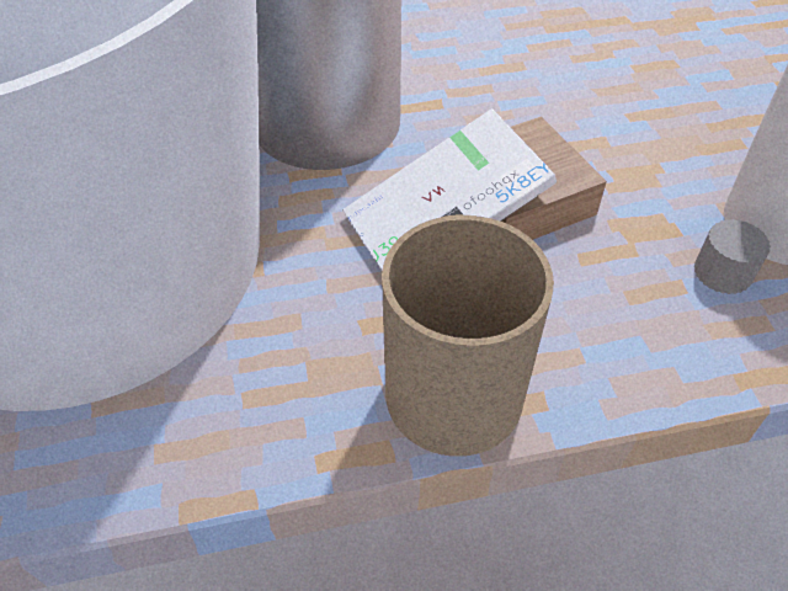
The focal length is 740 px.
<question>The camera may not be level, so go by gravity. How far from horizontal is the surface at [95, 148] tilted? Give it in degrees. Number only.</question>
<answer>83</answer>
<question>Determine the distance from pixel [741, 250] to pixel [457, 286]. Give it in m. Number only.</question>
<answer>0.141</answer>
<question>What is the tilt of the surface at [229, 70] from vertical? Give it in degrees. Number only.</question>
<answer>7</answer>
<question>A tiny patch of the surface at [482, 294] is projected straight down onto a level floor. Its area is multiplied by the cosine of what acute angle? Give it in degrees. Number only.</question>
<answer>90</answer>
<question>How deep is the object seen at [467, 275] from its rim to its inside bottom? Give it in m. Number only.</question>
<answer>0.075</answer>
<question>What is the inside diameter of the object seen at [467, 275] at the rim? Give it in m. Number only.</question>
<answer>0.055</answer>
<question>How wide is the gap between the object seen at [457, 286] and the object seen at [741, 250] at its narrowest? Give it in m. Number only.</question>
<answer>0.110</answer>
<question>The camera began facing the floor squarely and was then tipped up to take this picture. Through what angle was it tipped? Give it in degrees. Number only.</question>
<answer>39</answer>
